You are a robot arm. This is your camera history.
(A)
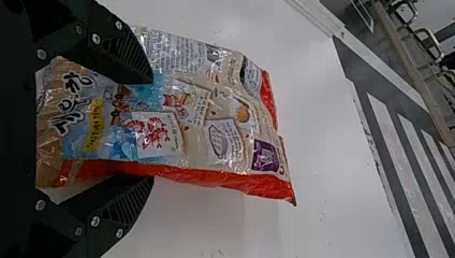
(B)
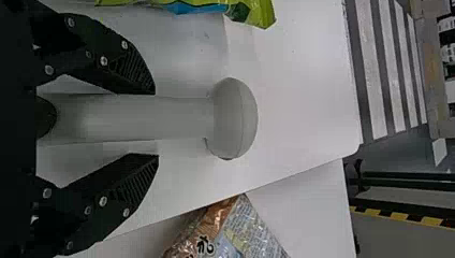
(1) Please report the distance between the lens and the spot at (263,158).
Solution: 29.0 cm
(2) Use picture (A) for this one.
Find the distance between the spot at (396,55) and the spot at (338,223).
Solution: 706.7 cm
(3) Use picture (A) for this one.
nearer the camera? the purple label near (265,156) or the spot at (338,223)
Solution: the purple label near (265,156)
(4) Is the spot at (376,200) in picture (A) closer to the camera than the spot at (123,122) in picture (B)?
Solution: nope
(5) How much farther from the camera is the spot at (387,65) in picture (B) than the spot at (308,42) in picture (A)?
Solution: 283.4 cm
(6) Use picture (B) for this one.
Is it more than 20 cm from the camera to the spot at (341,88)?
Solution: yep
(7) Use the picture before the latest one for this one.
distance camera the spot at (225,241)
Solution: 21.0 cm
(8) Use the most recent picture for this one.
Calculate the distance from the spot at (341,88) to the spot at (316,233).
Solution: 28.3 cm
